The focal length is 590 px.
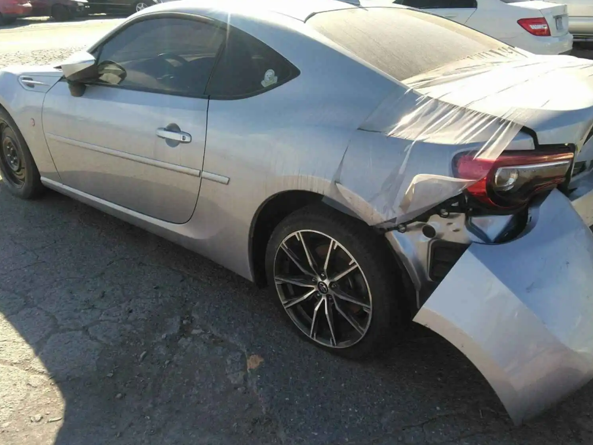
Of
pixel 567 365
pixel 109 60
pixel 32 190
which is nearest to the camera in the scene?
pixel 567 365

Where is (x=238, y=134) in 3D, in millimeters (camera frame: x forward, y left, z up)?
(2826, 275, 421)

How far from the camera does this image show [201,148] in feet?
9.77

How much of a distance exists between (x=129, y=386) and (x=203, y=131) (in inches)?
49.5

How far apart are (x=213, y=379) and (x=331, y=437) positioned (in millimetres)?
642

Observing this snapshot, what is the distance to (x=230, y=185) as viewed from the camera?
2893 mm

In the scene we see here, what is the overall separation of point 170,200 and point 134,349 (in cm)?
82

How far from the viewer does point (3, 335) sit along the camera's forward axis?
3093mm

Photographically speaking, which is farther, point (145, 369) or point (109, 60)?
point (109, 60)

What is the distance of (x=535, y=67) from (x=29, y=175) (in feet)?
12.0

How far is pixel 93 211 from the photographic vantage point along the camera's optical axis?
4.64 meters

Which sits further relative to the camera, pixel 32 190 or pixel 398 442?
pixel 32 190

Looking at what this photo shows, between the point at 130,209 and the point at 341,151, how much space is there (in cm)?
171

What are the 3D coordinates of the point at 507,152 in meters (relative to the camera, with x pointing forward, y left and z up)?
(2.09, -0.76, 0.25)

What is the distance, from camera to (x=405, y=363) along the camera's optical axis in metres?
2.78

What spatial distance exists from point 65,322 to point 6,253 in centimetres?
108

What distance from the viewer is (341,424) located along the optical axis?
244 centimetres

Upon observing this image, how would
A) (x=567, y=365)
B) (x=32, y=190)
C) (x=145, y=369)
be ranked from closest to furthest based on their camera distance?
(x=567, y=365) → (x=145, y=369) → (x=32, y=190)

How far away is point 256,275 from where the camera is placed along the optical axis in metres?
3.06

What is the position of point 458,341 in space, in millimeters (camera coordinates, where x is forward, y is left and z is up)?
(2153, -599, -440)

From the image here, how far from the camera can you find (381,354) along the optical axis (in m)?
2.68

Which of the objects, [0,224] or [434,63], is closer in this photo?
[434,63]

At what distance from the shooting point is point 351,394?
8.52 feet
